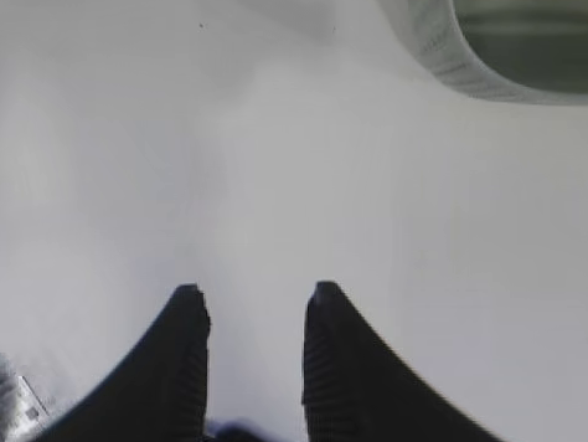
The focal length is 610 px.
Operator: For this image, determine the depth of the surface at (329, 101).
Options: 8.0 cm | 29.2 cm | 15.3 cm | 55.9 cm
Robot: 29.2 cm
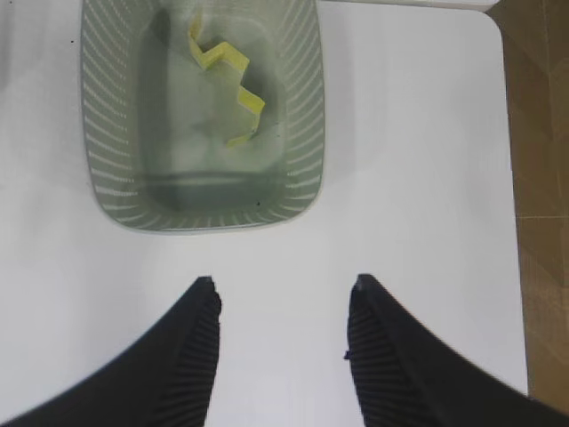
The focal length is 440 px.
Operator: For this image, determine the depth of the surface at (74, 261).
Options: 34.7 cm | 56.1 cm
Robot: 34.7 cm
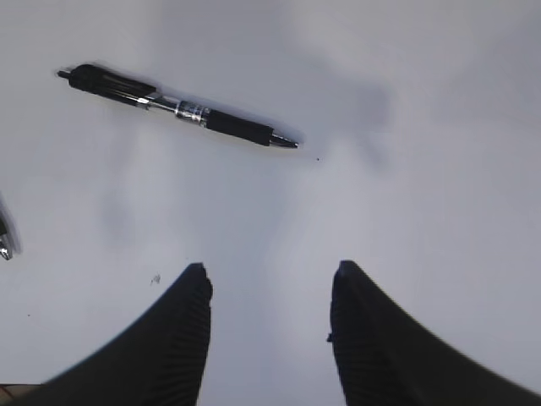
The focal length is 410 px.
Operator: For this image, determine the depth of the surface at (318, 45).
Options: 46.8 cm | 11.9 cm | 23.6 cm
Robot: 23.6 cm
